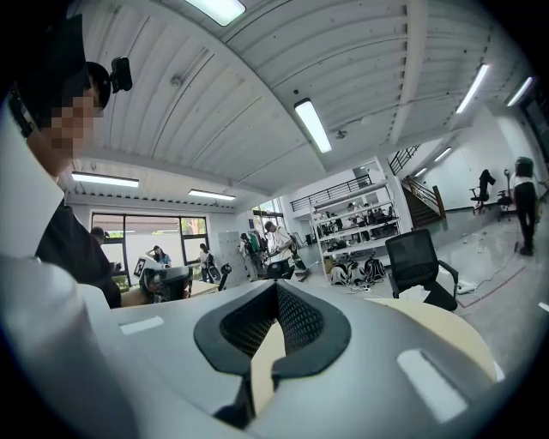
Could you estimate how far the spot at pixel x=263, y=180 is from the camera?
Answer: about 348.2 cm
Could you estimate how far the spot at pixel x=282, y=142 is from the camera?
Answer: about 214.6 cm
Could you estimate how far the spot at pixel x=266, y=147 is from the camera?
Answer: about 220.6 cm
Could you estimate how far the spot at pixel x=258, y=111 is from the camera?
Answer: about 142.6 cm
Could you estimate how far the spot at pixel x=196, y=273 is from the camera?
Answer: about 355.0 cm
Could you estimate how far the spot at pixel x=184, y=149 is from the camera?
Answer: about 167.6 cm
